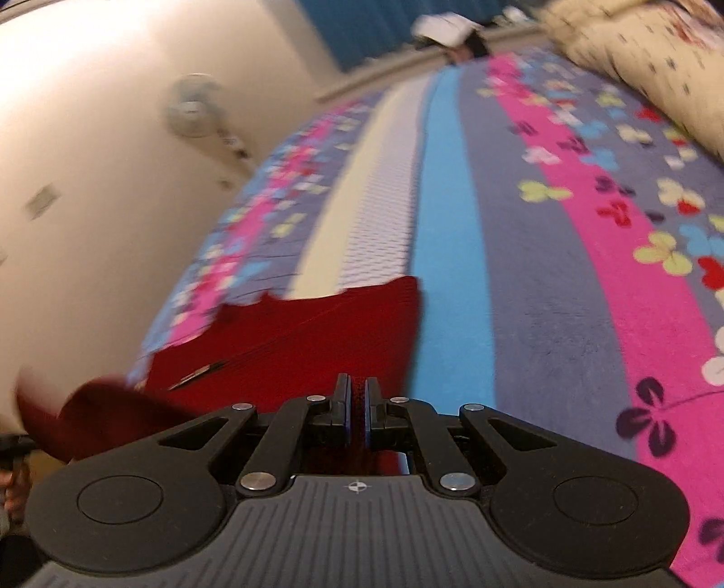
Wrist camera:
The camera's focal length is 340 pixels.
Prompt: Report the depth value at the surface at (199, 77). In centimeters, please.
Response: I'd say 147.7 centimeters.

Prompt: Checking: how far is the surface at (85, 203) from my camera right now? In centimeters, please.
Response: About 120.5 centimeters.

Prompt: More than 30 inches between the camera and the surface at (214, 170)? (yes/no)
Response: Yes.

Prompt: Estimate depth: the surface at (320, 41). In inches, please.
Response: Its depth is about 77.9 inches.

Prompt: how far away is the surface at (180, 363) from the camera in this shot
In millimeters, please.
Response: That's 507 millimeters.

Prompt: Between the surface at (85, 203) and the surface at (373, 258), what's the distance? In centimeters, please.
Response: That's roughly 158.6 centimeters.

